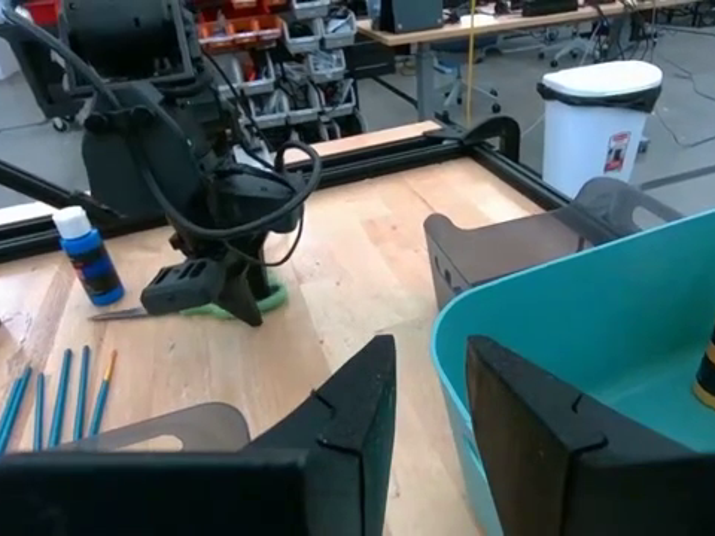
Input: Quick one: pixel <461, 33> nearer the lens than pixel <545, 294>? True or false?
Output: False
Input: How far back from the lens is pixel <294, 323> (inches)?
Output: 17.4
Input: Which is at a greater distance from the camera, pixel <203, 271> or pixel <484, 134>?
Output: pixel <484, 134>
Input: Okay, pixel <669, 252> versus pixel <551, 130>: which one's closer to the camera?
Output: pixel <669, 252>
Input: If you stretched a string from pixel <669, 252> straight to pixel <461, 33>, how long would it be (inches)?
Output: 81.8
